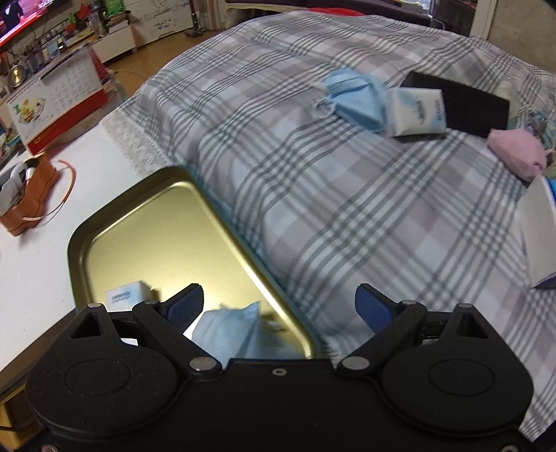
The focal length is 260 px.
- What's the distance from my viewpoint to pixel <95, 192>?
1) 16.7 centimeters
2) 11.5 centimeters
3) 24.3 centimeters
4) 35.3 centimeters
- 4
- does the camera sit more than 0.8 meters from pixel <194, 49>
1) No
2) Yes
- 1
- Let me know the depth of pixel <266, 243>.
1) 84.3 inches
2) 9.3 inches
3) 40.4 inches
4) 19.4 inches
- 2
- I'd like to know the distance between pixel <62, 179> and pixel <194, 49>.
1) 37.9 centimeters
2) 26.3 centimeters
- 1
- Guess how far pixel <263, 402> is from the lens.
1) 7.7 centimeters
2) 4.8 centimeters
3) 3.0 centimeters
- 2
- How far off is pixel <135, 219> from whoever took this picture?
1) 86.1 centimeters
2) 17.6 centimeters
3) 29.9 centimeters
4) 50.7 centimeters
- 3
